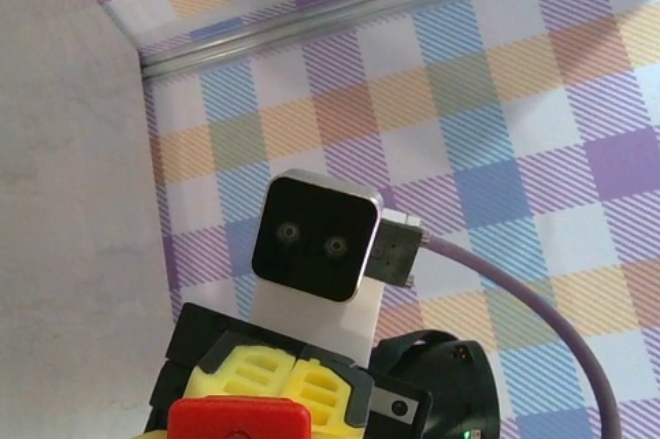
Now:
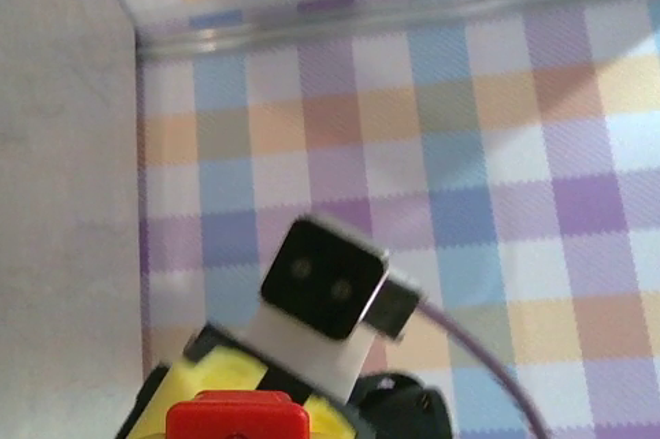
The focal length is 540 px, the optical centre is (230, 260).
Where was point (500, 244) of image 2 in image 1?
[535, 217]
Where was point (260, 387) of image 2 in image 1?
hidden
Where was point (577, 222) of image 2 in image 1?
[615, 184]
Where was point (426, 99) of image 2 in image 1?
[439, 78]
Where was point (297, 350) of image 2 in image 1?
moved
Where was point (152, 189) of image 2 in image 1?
[174, 205]
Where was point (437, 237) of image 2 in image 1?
[467, 218]
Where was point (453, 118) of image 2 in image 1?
[470, 94]
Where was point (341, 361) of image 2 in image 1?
moved
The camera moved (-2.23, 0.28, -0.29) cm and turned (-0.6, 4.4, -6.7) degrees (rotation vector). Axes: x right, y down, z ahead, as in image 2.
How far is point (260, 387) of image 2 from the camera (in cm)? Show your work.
In image 1: hidden, so can't triangulate
Depth: about 19.4 cm
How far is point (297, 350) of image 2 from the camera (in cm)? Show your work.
In image 1: it moved, so can't triangulate
Depth: about 21.5 cm
